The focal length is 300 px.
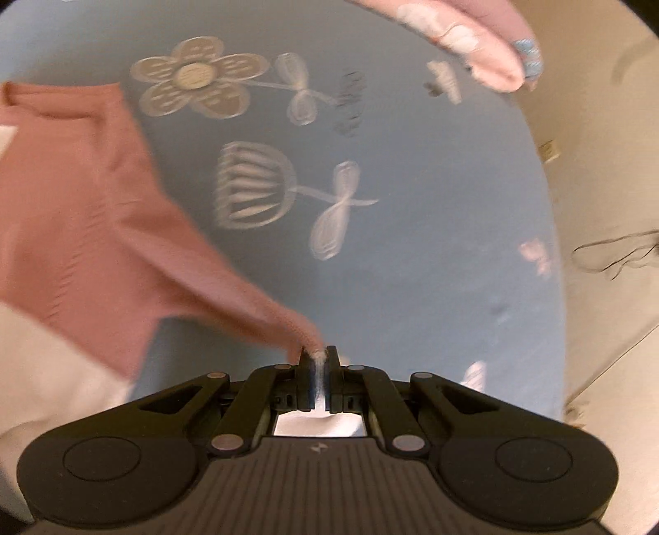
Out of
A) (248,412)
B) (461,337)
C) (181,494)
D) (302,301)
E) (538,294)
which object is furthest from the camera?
(538,294)

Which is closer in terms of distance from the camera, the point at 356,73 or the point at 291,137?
the point at 291,137

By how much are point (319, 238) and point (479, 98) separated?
545mm

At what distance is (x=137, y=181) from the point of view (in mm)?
245

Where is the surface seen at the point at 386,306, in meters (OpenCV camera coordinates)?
(0.079, 0.027, 0.351)

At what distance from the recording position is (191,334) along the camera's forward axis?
238mm

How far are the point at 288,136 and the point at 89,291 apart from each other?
0.277 metres

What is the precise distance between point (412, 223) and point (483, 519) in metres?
0.382

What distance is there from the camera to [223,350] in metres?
0.248

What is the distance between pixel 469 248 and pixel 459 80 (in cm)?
40.7

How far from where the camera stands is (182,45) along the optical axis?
1.033ft

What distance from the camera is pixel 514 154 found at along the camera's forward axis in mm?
533

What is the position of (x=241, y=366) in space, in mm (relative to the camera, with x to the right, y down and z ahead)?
(-65, 70, 251)

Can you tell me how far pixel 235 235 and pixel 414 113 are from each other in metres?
0.353

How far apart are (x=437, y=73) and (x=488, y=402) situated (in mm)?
649

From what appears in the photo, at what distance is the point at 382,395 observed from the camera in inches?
3.17

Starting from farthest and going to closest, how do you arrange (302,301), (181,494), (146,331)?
(302,301), (146,331), (181,494)

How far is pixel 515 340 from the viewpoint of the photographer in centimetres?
42.7

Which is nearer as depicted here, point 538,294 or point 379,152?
point 379,152

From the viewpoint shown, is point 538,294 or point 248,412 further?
point 538,294

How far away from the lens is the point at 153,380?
0.715 feet

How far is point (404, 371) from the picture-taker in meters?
0.345

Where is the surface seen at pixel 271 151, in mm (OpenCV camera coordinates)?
(-54, -152, 331)
